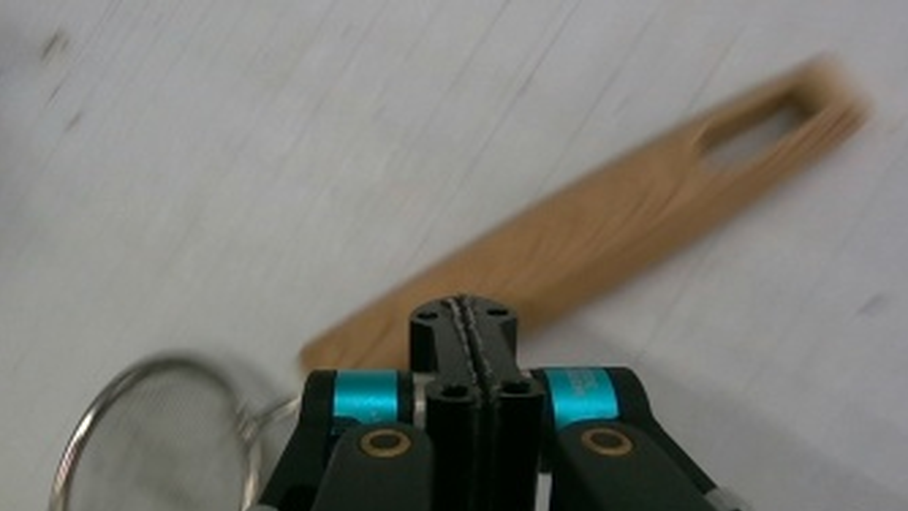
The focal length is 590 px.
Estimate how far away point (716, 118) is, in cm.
12.2
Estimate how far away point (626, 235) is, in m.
0.122
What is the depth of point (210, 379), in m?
0.169
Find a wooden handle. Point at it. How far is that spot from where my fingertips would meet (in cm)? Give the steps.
Where the fingertips would meet: pixel (443, 360), depth: about 11.2 cm
Wooden handle: pixel (642, 205), depth: about 12.3 cm
Ahead = object depth - fingertip depth = 12.3 - 11.2 = 1.1 cm
Right of the fingertips: about 4.3 cm
Down from the fingertips: about -3.2 cm
Total distance = sqrt(ahead^2 + right^2 + down^2) = sqrt(1.1^2 + 4.3^2 + (-3.2)^2) = 5.5 cm
